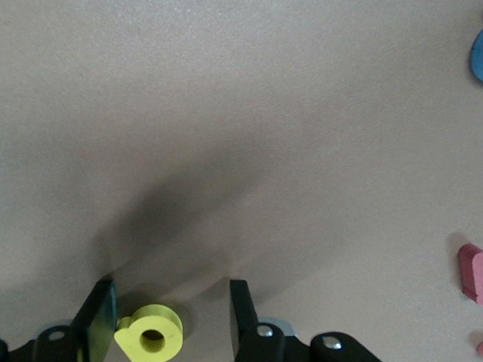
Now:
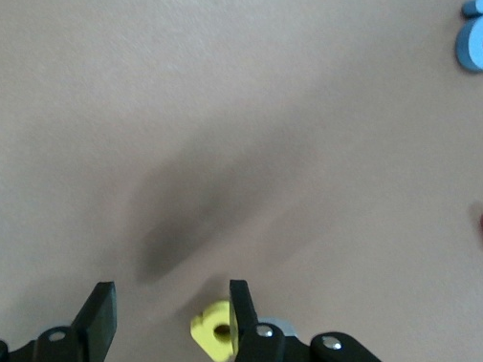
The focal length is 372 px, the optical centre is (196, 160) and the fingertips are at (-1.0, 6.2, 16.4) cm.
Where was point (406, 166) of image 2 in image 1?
[389, 182]
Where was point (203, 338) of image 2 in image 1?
[127, 343]
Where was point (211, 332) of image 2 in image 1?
[137, 338]
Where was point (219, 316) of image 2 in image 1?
[149, 321]
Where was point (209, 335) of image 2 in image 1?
[135, 341]
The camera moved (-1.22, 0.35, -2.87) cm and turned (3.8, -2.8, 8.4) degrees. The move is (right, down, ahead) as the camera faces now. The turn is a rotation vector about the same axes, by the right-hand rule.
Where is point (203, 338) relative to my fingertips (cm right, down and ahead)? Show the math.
Match in image 1: (127, 343)
Lens distortion: small
Corrected for the turn = (127, 343) rotated by (-3.8, 2.8, -8.4) degrees = (173, 381)
Shift in y = 381 - 338 = 43 px
Pixels from centre = 381 - 160 = 221 px
Depth = (focal length * move down - pixels from centre * move ahead) / shift = (372 * 0.35 - 221 * (-2.87)) / 43 = (130.2 - (-634.27)) / 43 = 764.47 / 43 = 17.8 cm
Right of the camera = (x - centre x) * depth / focal length = (203 - 196) * 17.8 / 372 = 0.3 cm
Down from the camera = (y - centre y) * depth / focal length = (338 - 160) * 17.8 / 372 = 8.5 cm
From the fingertips = (right, down, depth) - fingertips = (0.3, 8.5, 17.8) - (-1.0, 6.2, 16.4) = (1.3, 2.3, 1.4) cm
Between the fingers? no
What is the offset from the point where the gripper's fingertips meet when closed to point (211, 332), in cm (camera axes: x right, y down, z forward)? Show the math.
Match in image 1: (137, 338)
Lens distortion: small
Corrected for the turn = (137, 338) rotated by (-3.8, 2.8, -8.4) degrees = (183, 374)
Shift in y = 374 - 332 = 42 px
Pixels from centre = 374 - 160 = 214 px
Depth = (focal length * move down - pixels from centre * move ahead) / shift = (372 * 0.35 - 214 * (-2.87)) / 42 = (130.2 - (-614.18)) / 42 = 744.38 / 42 = 17.7 cm
Right of the camera = (x - centre x) * depth / focal length = (211 - 196) * 17.7 / 372 = 0.7 cm
Down from the camera = (y - centre y) * depth / focal length = (332 - 160) * 17.7 / 372 = 8.2 cm
From the fingertips = (right, down, depth) - fingertips = (0.7, 8.2, 17.7) - (-1.0, 6.2, 16.4) = (1.7, 2.0, 1.3) cm
Between the fingers? no
